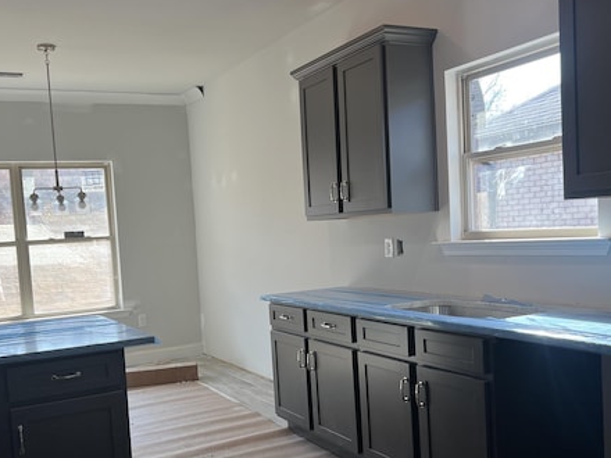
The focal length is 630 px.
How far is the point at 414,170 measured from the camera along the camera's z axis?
11.3 feet

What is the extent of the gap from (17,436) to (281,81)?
10.9 feet

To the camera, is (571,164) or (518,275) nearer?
(571,164)

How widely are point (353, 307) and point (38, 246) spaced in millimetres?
3765

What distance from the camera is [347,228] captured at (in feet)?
13.8

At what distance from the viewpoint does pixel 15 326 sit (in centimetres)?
301

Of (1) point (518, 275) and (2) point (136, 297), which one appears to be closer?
(1) point (518, 275)

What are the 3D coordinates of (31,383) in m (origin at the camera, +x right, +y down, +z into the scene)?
(-1.07, 0.60, 2.34)

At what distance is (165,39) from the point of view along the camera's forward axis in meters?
4.61

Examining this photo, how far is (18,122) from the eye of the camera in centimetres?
569

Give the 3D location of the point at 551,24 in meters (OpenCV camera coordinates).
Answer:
(1.06, -0.88, 2.89)

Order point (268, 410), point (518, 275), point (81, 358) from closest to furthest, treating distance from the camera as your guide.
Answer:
point (81, 358)
point (518, 275)
point (268, 410)

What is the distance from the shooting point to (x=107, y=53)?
480cm

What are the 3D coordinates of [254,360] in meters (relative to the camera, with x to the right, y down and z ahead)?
(-0.45, 1.17, 5.55)

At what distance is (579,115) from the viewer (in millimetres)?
2410

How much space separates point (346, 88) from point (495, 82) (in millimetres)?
789

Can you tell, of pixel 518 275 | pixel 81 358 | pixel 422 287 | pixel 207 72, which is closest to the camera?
pixel 81 358

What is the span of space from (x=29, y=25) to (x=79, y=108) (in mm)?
1969

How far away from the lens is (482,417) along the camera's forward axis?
248 centimetres

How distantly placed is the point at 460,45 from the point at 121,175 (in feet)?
12.6

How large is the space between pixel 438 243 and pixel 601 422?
1.20m

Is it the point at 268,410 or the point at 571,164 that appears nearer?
the point at 571,164

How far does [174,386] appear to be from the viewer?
17.2 ft
